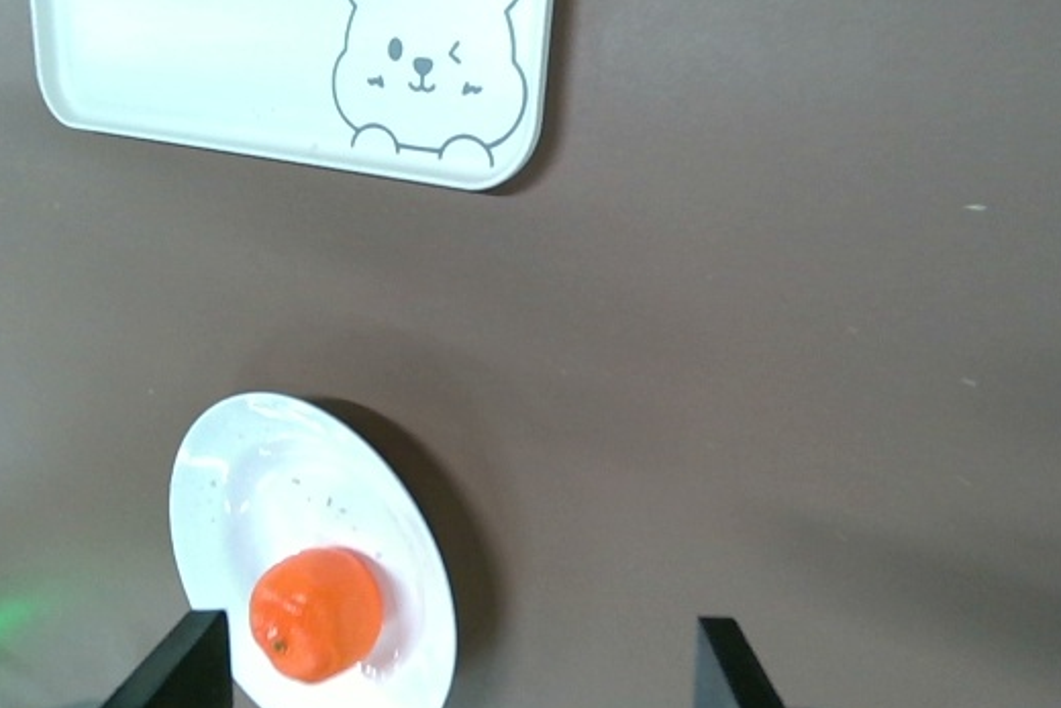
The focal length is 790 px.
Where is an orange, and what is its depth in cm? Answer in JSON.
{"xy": [315, 607], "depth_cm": 42.4}
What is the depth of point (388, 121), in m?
0.395
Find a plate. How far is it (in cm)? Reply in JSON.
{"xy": [274, 480], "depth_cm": 48.9}
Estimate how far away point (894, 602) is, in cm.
32.3
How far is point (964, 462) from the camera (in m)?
0.298
